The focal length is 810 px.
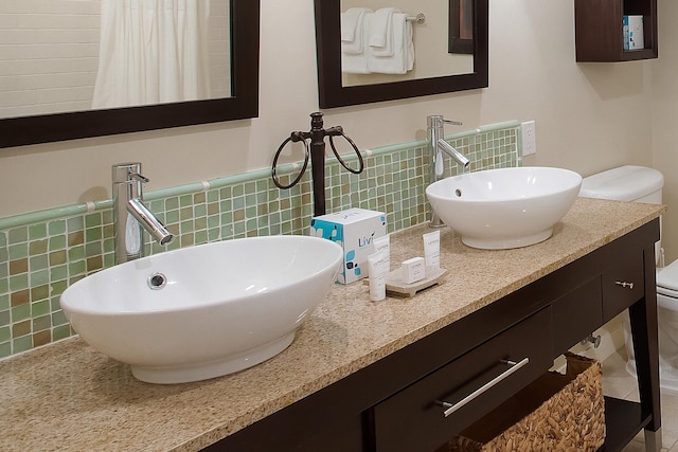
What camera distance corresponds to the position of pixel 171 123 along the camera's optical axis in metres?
1.59

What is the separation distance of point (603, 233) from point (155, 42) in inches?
46.5

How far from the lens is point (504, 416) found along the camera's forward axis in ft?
7.17

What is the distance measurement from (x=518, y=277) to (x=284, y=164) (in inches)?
23.0

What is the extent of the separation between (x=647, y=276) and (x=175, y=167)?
4.65 ft

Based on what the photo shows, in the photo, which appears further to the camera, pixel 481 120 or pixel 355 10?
pixel 481 120

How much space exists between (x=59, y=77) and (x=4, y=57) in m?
0.10

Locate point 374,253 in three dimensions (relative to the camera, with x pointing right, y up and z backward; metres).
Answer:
(0.07, -0.06, -1.67)

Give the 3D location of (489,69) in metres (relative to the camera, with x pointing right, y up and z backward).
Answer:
(0.46, 0.48, -2.46)

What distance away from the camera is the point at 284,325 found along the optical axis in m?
1.24

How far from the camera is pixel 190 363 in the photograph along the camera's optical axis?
1.20 meters

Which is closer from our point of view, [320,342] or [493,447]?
[320,342]

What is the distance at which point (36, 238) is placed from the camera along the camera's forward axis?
141cm

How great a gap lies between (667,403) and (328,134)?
1766 millimetres

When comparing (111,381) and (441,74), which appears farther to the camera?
(441,74)

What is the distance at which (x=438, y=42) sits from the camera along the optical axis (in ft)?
7.37

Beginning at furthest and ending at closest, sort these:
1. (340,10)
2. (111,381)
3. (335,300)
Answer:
(340,10), (335,300), (111,381)

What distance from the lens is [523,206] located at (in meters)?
1.84

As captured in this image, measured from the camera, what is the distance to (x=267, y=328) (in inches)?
47.4

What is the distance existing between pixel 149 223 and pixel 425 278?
1.91 ft

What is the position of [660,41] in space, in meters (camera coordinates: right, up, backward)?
(1.35, 0.78, -3.39)

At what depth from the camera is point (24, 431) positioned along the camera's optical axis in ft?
3.64

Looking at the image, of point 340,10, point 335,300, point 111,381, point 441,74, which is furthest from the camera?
point 441,74
